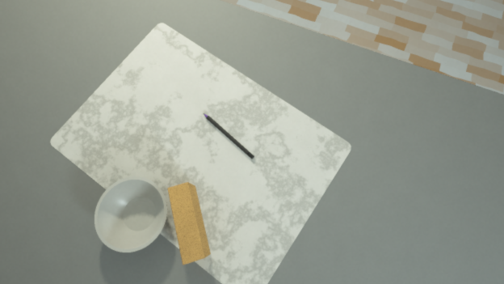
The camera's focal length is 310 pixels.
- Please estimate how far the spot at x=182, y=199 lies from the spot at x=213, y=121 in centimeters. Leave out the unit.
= 14.6
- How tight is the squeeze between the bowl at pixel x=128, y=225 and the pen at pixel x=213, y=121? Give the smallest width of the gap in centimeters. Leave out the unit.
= 13.4
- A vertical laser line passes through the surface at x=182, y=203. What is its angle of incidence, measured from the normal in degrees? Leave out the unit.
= 0
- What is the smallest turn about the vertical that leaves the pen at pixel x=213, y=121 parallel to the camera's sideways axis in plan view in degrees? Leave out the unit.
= 42
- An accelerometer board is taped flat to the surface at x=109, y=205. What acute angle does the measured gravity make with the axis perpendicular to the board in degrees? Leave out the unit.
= 56
